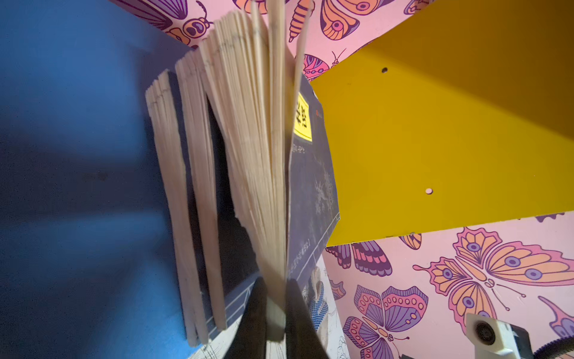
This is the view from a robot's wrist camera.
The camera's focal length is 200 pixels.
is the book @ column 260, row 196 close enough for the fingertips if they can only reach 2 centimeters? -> Nope
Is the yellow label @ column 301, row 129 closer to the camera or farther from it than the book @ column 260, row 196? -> farther
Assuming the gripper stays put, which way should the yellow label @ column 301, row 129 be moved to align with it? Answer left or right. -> left
